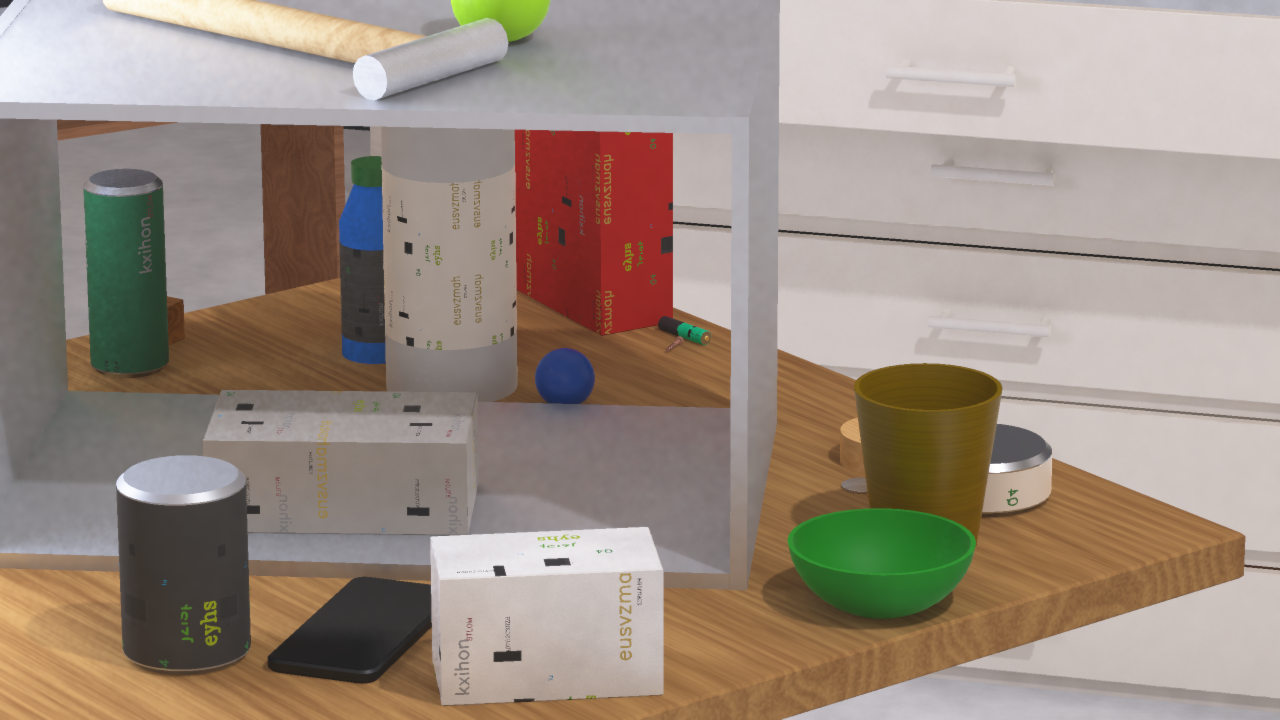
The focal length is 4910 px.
the box seen at (x=546, y=616) distance from lens	9.0 feet
the can seen at (x=126, y=273)–the phone seen at (x=357, y=631) distance	1.7 feet
the bowl seen at (x=881, y=559) distance from lens	9.7 feet
the phone seen at (x=357, y=631) camera distance	9.4 feet
more distant: the point at (x=1138, y=716) or the can seen at (x=126, y=273)	the point at (x=1138, y=716)
range to the point at (x=166, y=57)	9.7 feet
camera-to-point at (x=632, y=491) distance	10.1 feet
3D distance between the box seen at (x=546, y=616) and the bowl seen at (x=881, y=559)	0.9 feet
